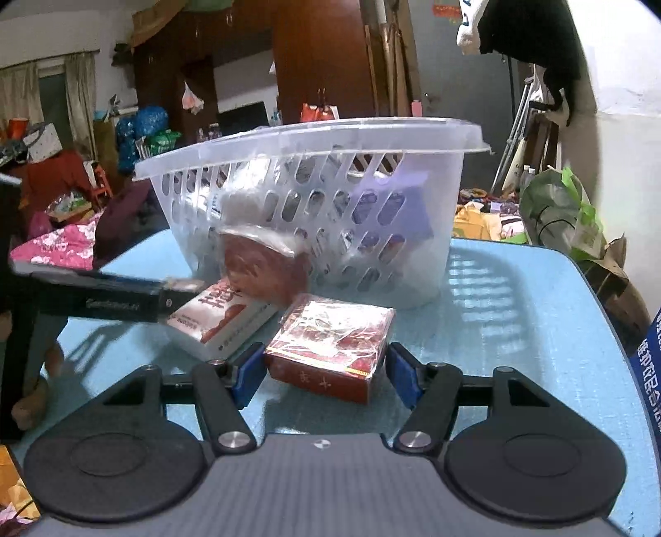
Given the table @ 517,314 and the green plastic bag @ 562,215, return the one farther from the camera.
green plastic bag

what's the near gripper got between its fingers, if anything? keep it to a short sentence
It has a small red and white box in shiny clear wrap between its blue-tipped fingers.

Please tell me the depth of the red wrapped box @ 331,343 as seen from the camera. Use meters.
0.12

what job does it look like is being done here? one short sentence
Small packaged items are apparently being moved into or out of a plastic basket with hand-held grippers.

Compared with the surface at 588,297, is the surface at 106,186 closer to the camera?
No

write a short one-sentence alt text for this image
Two grippers work around a white slotted basket and small packages on a light blue table in a cluttered room.

